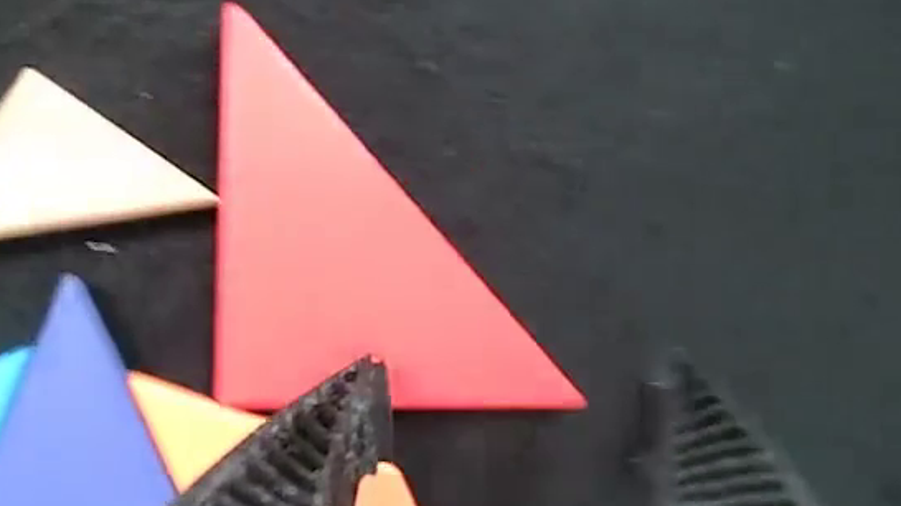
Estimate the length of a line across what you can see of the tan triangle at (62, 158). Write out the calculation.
Actual size ≈ 2.6 cm
Edge pixels: (50, 79), (74, 229)
Size in the image = sqrt((74 - 50)^2 + (229 - 79)^2) = 152 px
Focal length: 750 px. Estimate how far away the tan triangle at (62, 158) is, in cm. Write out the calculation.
Distance = focal length * actual size / size in the image = 750 * 2.6 / 152 = 12.8 cm
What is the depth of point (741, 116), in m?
0.173
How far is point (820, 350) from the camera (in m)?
0.179
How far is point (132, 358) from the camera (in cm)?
13.6
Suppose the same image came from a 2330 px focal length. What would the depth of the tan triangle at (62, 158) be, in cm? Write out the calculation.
Distance = focal length * actual size / size in the image = 2330 * 2.6 / 152 = 39.9 cm
